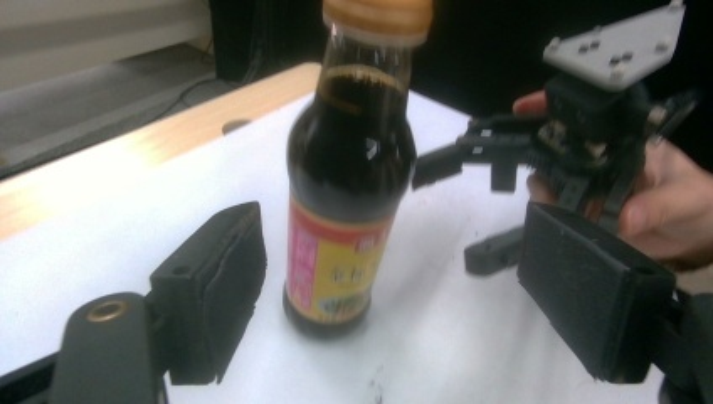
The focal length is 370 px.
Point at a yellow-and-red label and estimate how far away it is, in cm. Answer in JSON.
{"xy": [335, 249], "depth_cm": 19.3}
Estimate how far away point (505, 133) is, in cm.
25.8
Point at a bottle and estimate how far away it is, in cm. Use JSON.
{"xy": [350, 143], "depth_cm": 15.7}
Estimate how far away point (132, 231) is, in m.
0.31
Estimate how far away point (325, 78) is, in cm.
15.0
